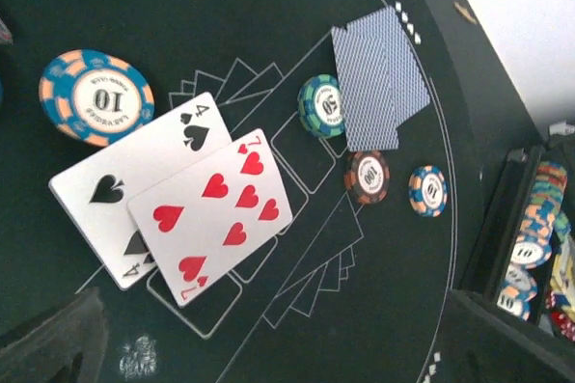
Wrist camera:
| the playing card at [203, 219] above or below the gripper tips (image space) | above |
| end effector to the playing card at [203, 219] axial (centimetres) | 9.1 |
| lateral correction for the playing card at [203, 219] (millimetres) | 34 left |
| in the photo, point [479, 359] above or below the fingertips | below |
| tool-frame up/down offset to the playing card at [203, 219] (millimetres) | 30 down |
